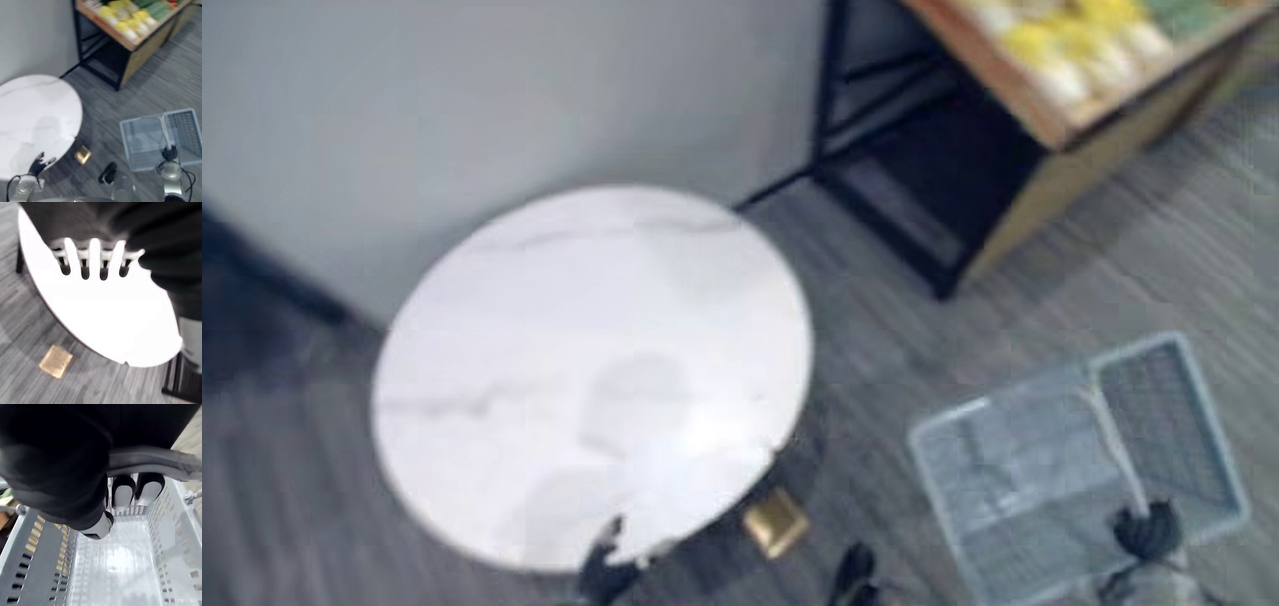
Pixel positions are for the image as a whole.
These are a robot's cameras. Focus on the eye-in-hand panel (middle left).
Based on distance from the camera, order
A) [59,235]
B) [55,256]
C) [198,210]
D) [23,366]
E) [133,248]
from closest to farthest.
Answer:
[198,210]
[133,248]
[59,235]
[55,256]
[23,366]

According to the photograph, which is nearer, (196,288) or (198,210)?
(198,210)

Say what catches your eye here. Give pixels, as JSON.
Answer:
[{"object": "small gold plate", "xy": [56, 361]}]

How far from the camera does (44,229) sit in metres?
0.101

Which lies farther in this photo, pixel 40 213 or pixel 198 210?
pixel 40 213

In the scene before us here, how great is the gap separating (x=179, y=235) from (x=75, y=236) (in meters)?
0.077

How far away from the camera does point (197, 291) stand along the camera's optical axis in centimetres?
8.2

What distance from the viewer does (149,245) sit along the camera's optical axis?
0.216 ft

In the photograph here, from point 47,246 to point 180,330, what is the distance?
0.137 metres

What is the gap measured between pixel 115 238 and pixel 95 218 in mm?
19

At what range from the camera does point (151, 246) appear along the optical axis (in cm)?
6.6

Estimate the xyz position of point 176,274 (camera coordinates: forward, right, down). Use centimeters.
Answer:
(7.5, 4.3, -1.6)

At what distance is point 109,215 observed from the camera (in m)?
0.078

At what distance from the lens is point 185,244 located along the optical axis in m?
0.059

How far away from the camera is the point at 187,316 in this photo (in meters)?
0.080

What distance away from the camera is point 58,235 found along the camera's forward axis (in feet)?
0.353

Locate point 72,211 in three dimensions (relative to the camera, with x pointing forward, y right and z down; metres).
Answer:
(0.081, -0.018, -0.057)

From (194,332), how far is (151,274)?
1.90 inches
